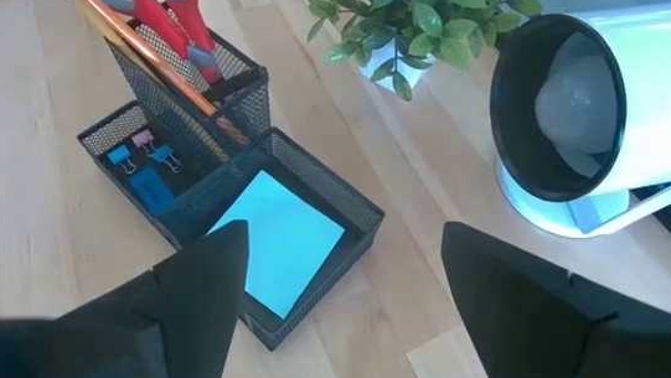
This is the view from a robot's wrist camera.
> Of the red-handled scissors at <187, 10> and the point at <61, 57>, which sits deeper in the scene?
point at <61, 57>
> Of the point at <133, 179> and the point at <608, 165>, which sits deeper in the scene?
point at <133, 179>
> Of the point at <181, 8> and the point at <253, 170>, which sits deeper in the scene?
point at <253, 170>
> 110 mm — is the point at <22, 258> closer than that to the camera? True or false?
False
> Depth estimate for the point at <329, 284>, please. [mm] No need to be exact.
271
> how far between the point at <253, 170> and the red-handled scissors at <187, 10>
[mm] No need to be exact.
115
